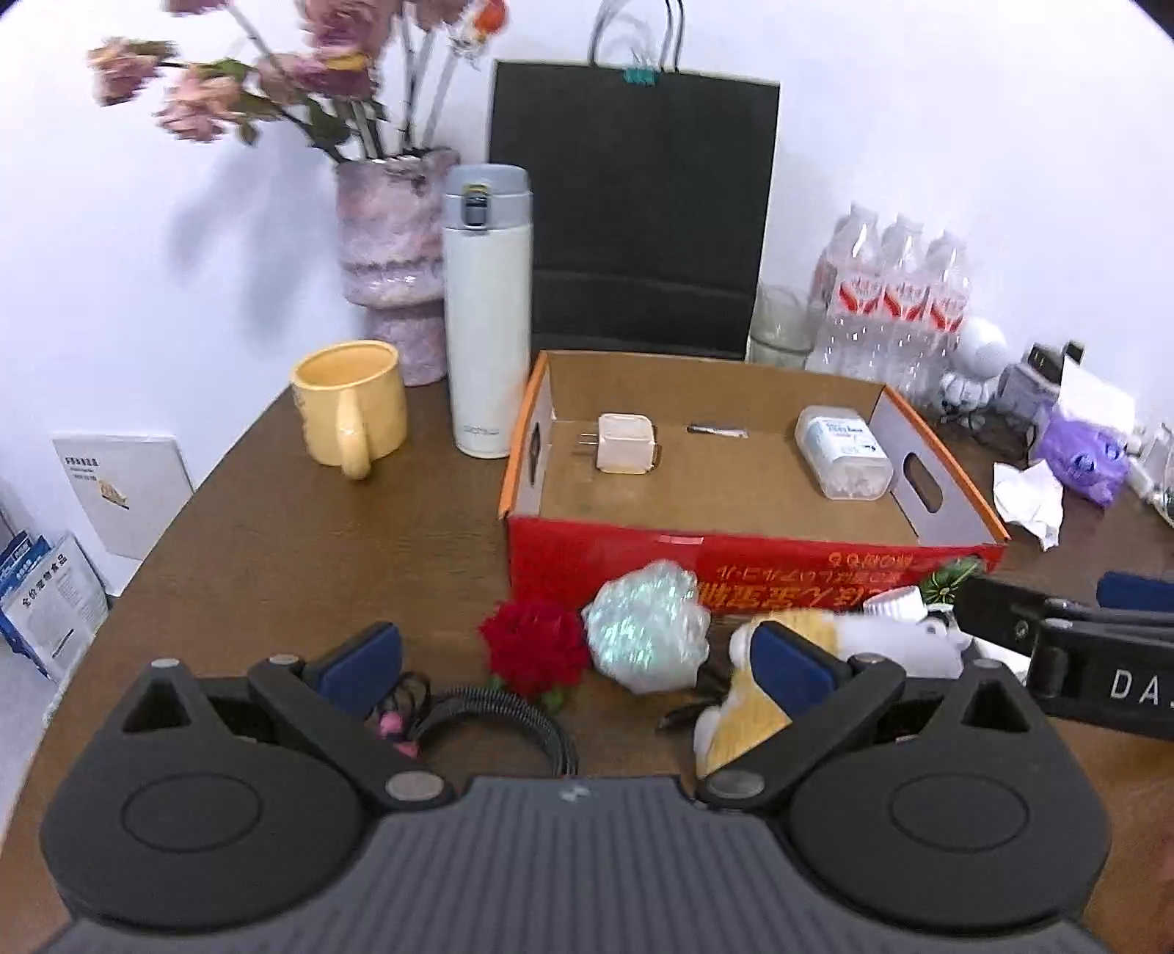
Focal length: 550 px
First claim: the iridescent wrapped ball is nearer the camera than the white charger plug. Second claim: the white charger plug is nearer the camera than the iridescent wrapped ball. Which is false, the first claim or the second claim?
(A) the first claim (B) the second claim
(B) the second claim
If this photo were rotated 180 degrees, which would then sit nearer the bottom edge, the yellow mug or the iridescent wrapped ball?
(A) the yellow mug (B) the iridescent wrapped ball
(A) the yellow mug
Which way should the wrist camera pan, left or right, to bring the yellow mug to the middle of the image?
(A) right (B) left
(B) left
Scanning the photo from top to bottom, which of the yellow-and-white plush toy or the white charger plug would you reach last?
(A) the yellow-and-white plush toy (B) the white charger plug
(A) the yellow-and-white plush toy
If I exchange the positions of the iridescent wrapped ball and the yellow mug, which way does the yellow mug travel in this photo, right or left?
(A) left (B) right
(B) right
